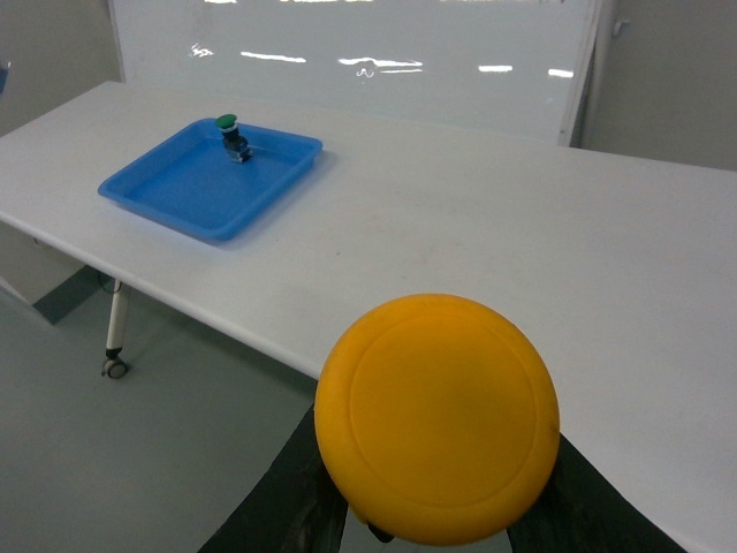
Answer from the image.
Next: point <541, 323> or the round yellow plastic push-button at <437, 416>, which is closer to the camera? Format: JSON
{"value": "round yellow plastic push-button at <437, 416>"}
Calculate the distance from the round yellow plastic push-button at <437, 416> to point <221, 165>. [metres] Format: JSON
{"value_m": 0.824}
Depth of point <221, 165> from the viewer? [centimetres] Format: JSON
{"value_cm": 80.9}
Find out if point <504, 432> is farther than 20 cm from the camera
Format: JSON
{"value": false}
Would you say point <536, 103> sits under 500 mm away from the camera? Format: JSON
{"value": false}
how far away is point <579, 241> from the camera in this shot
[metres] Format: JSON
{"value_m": 0.552}
